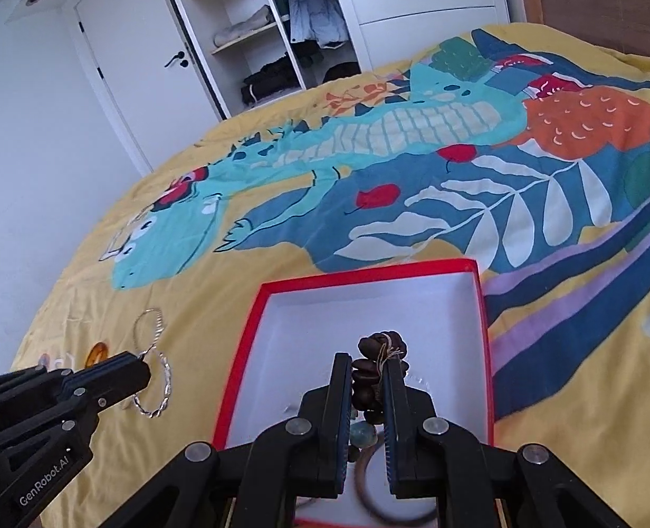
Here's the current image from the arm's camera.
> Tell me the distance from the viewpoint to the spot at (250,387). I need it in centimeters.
27.5 centimeters, roughly.
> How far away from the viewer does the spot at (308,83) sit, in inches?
Approximately 57.1 inches.
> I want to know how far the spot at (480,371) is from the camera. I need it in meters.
Close to 0.200 meters.
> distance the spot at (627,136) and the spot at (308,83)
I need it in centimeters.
Straight line: 148.8 centimeters.
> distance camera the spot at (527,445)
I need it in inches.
It's about 2.3 inches away.
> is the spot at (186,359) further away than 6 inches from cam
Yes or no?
yes
